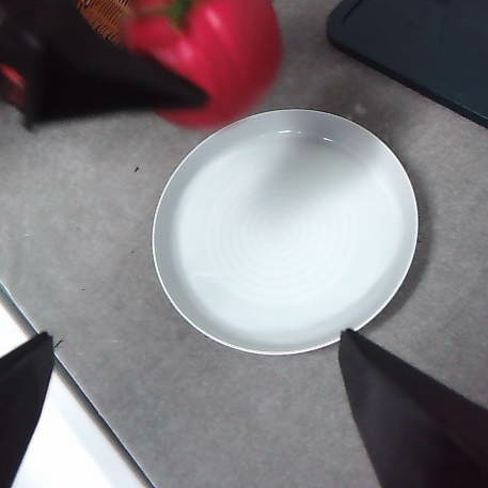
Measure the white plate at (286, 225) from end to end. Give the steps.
True size ≈ 18.3 cm
Endpoints: (153, 232), (416, 232)
Size in the image = 416 - 153 = 263 px
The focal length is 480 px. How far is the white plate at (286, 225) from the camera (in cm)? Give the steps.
Depth = focal length · true size / size in the image = 480 · 18.3 / 263 = 33.4 cm
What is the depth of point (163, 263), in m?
0.36
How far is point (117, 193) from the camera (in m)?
0.42
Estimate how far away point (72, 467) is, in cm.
34.1
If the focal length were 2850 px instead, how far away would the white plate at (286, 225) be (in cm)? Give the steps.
Depth = focal length · true size / size in the image = 2850 · 18.3 / 263 = 198.3 cm
